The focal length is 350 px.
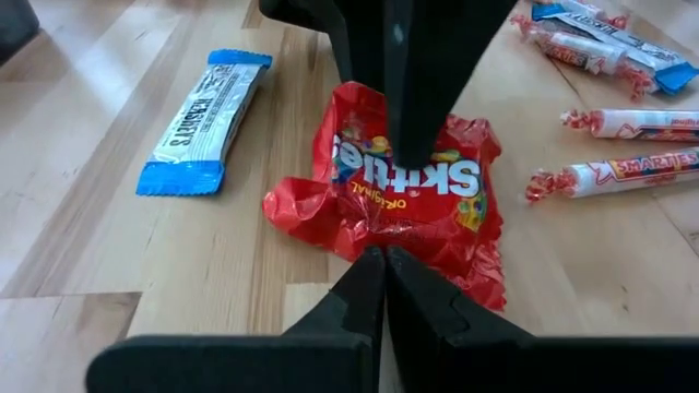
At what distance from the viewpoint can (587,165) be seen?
12.6 centimetres

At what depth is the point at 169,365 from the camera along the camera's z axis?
35 mm

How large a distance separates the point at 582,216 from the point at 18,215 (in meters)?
0.202

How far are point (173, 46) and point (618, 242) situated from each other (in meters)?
0.241

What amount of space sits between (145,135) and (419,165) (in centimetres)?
12.1

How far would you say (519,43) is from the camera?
0.686ft

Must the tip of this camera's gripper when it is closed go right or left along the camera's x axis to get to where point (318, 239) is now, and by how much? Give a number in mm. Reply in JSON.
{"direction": "left", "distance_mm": 21}

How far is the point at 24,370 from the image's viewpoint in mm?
92

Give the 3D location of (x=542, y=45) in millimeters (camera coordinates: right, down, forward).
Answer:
(108, -88, 200)

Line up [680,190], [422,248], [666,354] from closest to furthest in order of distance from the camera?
[666,354]
[422,248]
[680,190]

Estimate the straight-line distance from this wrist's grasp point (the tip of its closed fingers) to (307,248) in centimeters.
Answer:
2.6

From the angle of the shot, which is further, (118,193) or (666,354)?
(118,193)

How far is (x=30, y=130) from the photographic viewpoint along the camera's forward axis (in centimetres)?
15.9

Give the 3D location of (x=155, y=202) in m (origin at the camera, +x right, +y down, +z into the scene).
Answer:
(-0.073, 0.001, 0.130)

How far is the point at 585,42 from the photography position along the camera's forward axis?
18.3cm

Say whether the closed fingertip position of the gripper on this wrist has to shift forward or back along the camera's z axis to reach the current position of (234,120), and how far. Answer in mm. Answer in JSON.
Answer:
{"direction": "forward", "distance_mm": 37}

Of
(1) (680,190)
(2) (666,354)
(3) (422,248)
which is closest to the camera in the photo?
(2) (666,354)

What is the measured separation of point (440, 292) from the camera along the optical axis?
0.074m

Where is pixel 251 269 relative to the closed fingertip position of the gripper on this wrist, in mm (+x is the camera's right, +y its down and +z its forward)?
(-42, 3, 2)

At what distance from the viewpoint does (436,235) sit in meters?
0.104

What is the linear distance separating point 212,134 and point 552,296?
0.132 m

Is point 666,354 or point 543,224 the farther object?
point 543,224

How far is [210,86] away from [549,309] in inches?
6.31

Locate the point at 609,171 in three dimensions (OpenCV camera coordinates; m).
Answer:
(0.091, -0.010, 0.124)

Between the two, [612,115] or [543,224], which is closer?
[543,224]

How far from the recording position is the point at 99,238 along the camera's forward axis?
120 millimetres

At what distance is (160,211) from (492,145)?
0.122 m
